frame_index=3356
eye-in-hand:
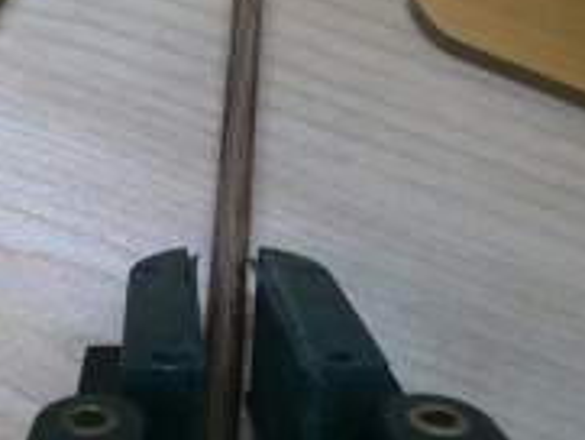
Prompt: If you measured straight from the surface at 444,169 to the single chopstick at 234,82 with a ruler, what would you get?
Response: Roughly 0.040 meters in a straight line.

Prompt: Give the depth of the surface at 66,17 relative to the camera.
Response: 0.129 meters, roughly.

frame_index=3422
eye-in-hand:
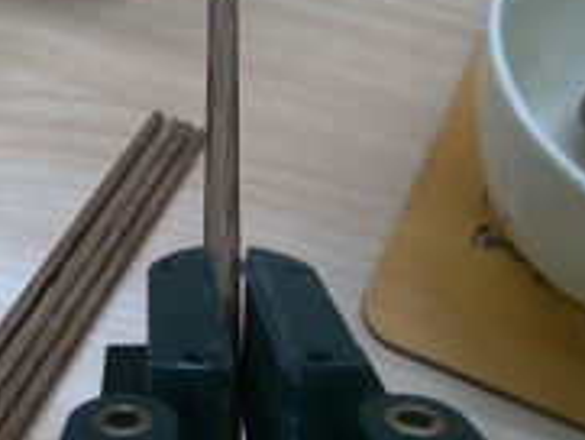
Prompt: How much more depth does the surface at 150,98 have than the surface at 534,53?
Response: Depth difference is 0.039 meters.

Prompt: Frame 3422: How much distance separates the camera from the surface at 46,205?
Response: Depth: 0.222 meters.

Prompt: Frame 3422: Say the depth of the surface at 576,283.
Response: That's 0.179 meters.

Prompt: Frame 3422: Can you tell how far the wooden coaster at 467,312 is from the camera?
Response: Depth: 0.205 meters.

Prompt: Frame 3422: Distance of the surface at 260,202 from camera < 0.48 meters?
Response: yes

